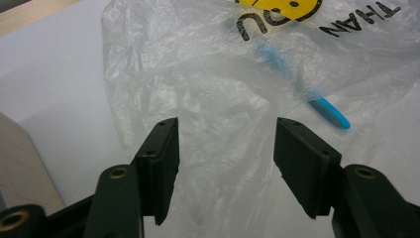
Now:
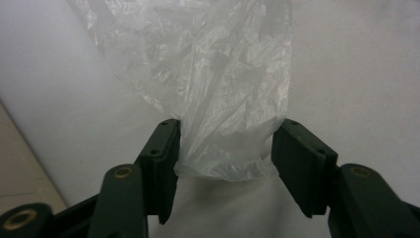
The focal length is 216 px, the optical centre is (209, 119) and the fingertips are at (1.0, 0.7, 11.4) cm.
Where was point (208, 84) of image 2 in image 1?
[237, 216]
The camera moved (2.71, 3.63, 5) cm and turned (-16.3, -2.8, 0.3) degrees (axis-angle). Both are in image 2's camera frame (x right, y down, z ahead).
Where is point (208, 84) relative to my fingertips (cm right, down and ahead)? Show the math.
Same point in image 1: (237, 216)
Lens distortion: small
Without the rotation = (237, 216) rotated by (16.3, 2.8, -0.3) degrees = (246, 149)
Disparity in y = 149 - 84 = 65 px
Pixels from centre = 149 - 119 = 30 px
Depth = (focal length * move down - pixels from centre * move ahead) / disparity = (216 * 3.63 - 30 * 5) / 65 = (784.08 - 150) / 65 = 634.08 / 65 = 9.8 cm
Right of the camera = (x - centre x) * depth / focal length = (208 - 209) * 9.8 / 216 = 0.0 cm
Down from the camera = (y - centre y) * depth / focal length = (84 - 119) * 9.8 / 216 = -1.6 cm
From the fingertips = (right, down, depth) - fingertips = (0.0, -1.6, 9.8) - (1.0, 0.7, 11.4) = (-1.0, -2.3, -1.6) cm
Would closing now pinch that exact spot? no
